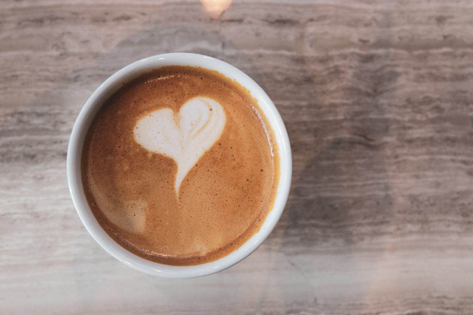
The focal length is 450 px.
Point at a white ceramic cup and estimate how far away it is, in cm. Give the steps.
Location: (93, 111)
Opposite edges: (74, 124), (284, 205)
Size in the image = √((284 − 74)² + (205 − 124)²) = 225 px
Physical size ≈ 9.5 cm
Distance = focal length × physical size ÷ size in the image = 450 × 9.5 ÷ 225 = 19.0 cm
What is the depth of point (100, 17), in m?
0.218
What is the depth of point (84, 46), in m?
0.217
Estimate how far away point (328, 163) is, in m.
0.222
